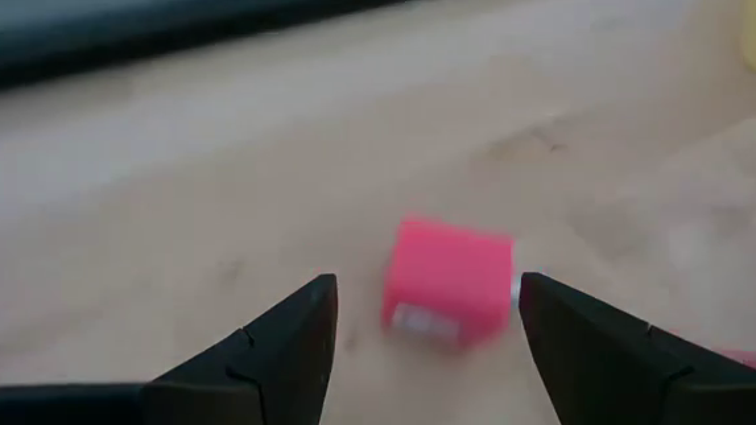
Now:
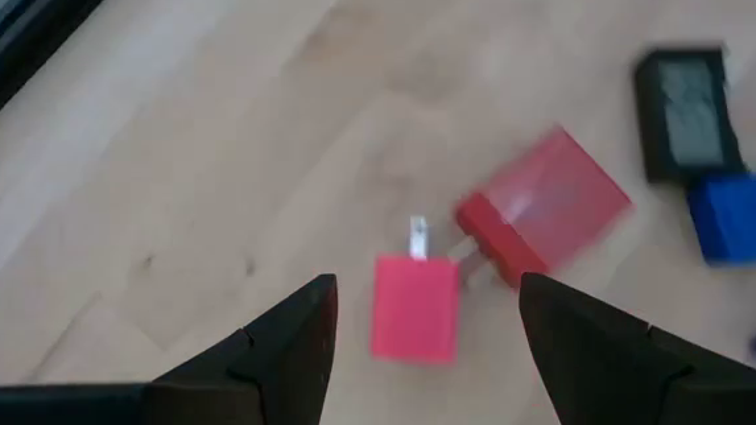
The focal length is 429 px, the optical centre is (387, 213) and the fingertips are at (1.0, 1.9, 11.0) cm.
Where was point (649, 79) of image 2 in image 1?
out of view
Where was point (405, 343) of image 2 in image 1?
out of view
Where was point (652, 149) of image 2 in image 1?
out of view
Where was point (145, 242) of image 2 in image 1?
[242, 252]
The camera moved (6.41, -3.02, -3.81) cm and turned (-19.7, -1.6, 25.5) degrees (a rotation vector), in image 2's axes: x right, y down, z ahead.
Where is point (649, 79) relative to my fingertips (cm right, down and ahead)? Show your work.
In image 1: out of view, so can't triangulate
Depth by eye ≈ 19.5 cm
Right of the camera ≈ 12.1 cm
Down from the camera ≈ -6.1 cm
From the fingertips = (right, down, depth) − fingertips = (12.1, -6.1, 19.5) − (1.0, 1.9, 11.0) = (11.1, -8.0, 8.5) cm
Is that point where the fingertips would close? no
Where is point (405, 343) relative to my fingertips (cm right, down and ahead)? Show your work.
In image 1: out of view, so can't triangulate
Depth by eye ≈ 16.1 cm
Right of the camera = (x − centre x) × depth / focal length = (405 − 387) × 16.1 / 429 = 0.7 cm
Down from the camera = (y − centre y) × depth / focal length = (343 − 213) × 16.1 / 429 = 4.9 cm
From the fingertips = (right, down, depth) − fingertips = (0.7, 4.9, 16.1) − (1.0, 1.9, 11.0) = (-0.3, 3.0, 5.1) cm
Is that point where the fingertips would close? no
